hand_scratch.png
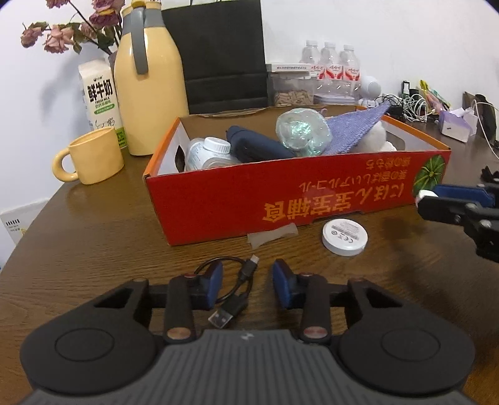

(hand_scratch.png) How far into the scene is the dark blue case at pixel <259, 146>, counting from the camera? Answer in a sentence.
The dark blue case at pixel <259, 146> lies at roughly 8 inches from the camera.
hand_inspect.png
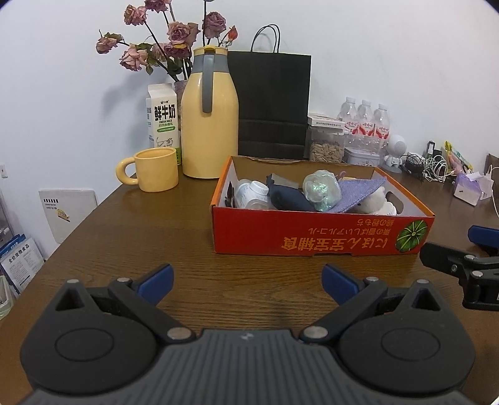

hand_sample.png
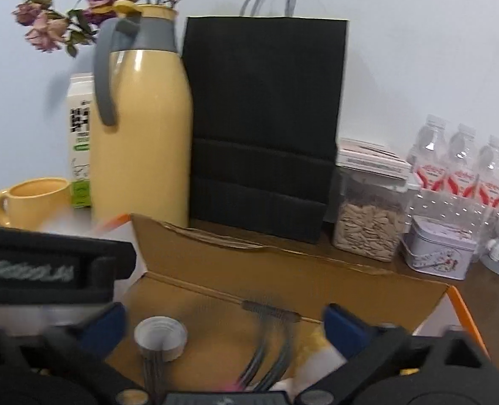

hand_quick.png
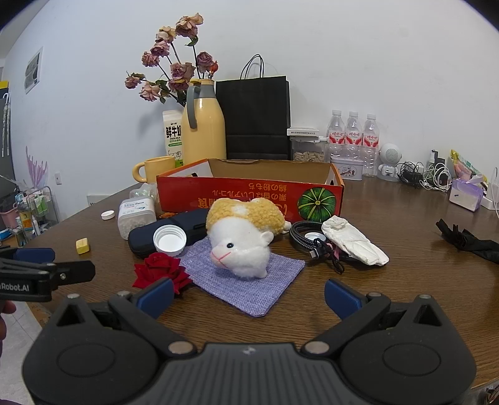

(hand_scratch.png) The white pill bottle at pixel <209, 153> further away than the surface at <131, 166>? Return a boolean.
false
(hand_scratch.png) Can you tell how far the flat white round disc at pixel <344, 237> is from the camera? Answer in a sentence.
The distance from the camera to the flat white round disc at pixel <344, 237> is 7 inches.
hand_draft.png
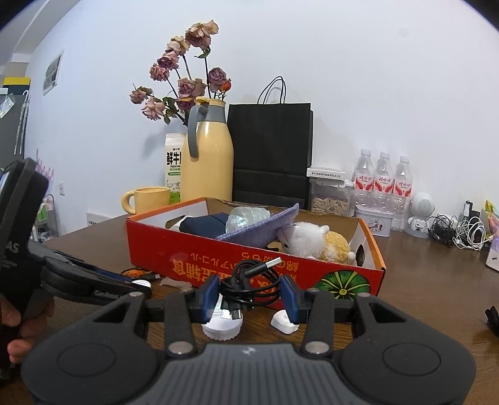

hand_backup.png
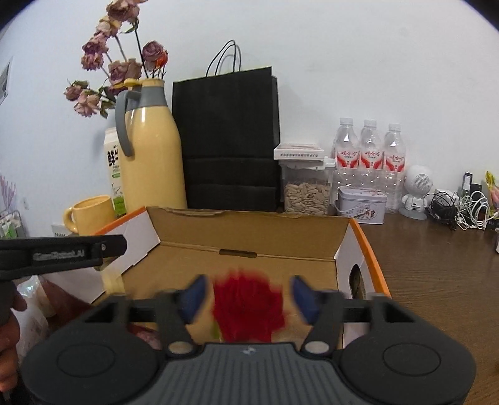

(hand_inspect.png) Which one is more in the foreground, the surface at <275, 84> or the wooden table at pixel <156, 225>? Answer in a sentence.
Of the surface at <275, 84> and the wooden table at pixel <156, 225>, the shallower in depth is the wooden table at pixel <156, 225>.
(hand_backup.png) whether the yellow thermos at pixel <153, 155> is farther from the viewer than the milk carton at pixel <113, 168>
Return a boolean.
false
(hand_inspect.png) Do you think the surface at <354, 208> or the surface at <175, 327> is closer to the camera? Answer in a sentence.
Depth-wise, of the surface at <354, 208> and the surface at <175, 327>, the nearer is the surface at <175, 327>.
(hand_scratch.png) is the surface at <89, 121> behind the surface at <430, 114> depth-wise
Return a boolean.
false
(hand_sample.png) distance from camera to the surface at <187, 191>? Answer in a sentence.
The distance between the lens and the surface at <187, 191> is 17 inches.
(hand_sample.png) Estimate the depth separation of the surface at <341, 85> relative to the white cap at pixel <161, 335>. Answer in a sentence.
The difference in camera distance, the surface at <341, 85> minus the white cap at pixel <161, 335>, is 6 inches.
